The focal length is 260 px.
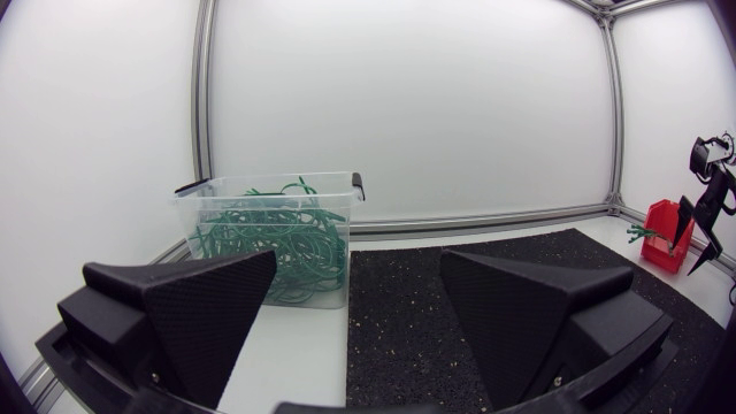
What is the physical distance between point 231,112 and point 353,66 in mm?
320

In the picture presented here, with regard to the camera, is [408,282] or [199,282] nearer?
[199,282]

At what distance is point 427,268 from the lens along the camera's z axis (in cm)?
43.4

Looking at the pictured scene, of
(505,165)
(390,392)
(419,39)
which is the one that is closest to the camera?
(390,392)

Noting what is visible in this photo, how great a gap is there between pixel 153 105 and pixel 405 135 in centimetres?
56.8

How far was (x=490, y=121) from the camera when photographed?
59.4 centimetres

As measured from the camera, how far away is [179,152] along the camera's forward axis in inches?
19.70

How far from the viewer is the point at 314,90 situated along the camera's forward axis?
1.889ft

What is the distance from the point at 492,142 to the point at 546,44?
0.387 metres

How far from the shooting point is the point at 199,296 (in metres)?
0.056

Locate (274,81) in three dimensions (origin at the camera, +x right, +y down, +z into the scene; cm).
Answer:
(-19.9, -25.6, 56.8)

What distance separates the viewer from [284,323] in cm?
31.2

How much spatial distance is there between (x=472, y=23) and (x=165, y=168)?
814mm

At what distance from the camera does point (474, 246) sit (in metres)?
0.503

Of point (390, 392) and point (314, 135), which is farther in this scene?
point (314, 135)

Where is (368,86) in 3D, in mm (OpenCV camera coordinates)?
(26, -234, 576)

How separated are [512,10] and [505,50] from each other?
14.6 centimetres

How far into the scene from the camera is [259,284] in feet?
0.291

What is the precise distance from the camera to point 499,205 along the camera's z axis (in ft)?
2.103

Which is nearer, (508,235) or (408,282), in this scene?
(408,282)

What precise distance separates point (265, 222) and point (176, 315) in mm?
270

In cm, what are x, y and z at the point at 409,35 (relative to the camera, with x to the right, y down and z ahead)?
(12.8, -37.0, 54.7)

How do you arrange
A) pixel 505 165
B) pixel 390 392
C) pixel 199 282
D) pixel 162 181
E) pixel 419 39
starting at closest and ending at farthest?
pixel 199 282 → pixel 390 392 → pixel 162 181 → pixel 419 39 → pixel 505 165
